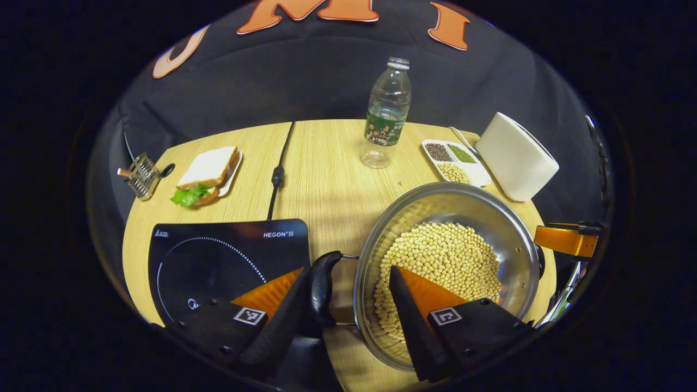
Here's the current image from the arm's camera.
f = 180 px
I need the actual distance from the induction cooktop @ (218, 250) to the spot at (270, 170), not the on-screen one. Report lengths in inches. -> 7.6
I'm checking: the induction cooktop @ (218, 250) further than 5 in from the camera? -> yes
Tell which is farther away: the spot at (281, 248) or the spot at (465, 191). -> spot at (465, 191)
